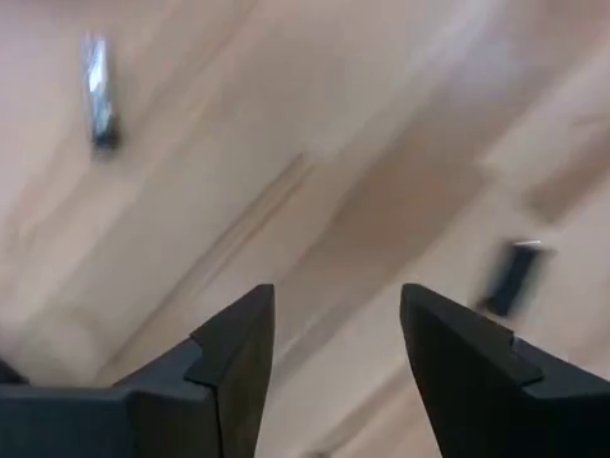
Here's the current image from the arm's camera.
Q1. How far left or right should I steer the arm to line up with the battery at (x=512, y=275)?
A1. 79 mm right

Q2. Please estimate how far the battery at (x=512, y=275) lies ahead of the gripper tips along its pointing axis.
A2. 64 mm

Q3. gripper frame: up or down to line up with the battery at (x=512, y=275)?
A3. down

